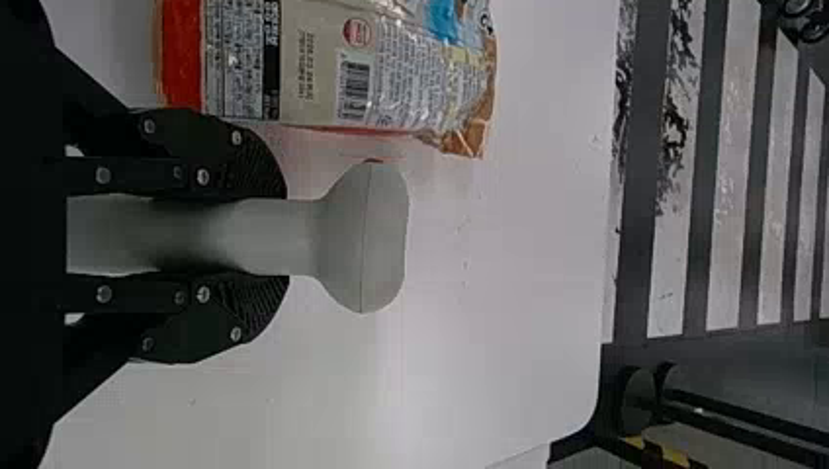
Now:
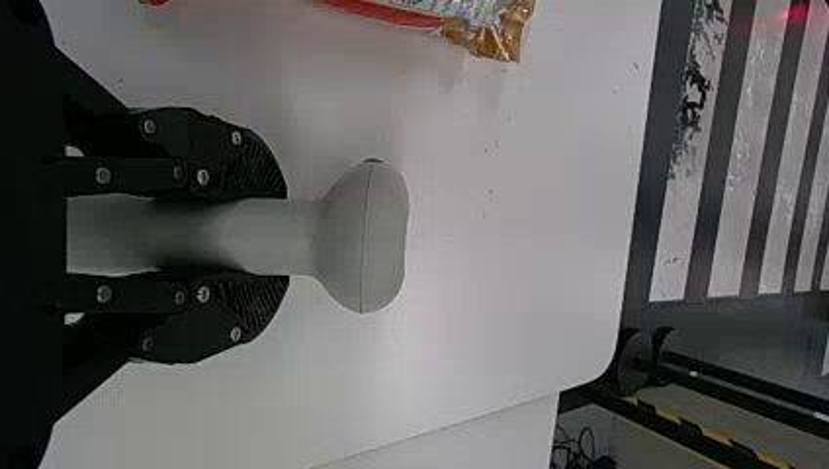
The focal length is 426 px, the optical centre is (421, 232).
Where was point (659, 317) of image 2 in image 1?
[659, 353]
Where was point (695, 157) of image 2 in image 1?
[680, 193]
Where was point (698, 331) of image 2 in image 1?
[700, 365]
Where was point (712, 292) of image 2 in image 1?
[710, 325]
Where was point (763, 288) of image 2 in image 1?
[762, 318]
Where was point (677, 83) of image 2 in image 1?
[656, 125]
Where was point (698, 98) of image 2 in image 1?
[679, 138]
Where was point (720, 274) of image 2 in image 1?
[717, 307]
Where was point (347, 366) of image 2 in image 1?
[337, 436]
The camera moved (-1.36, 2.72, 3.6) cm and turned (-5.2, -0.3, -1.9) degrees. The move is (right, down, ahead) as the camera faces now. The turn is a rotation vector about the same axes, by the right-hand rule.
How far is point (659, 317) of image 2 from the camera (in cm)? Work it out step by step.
Match in image 1: (659, 353)
Lens distortion: small
Corrected for the turn = (659, 353) rotated by (5.2, 0.3, 1.9) degrees = (653, 320)
Parallax in x = 653 - 659 = -6 px, too small to triangulate
Depth by eye ≈ 220.3 cm
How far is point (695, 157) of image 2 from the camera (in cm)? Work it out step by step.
Match in image 1: (680, 193)
Lens distortion: small
Corrected for the turn = (680, 193) rotated by (5.2, 0.3, 1.9) degrees = (688, 162)
Parallax in x = 688 - 695 = -7 px, too small to triangulate
Depth by eye ≈ 221.0 cm
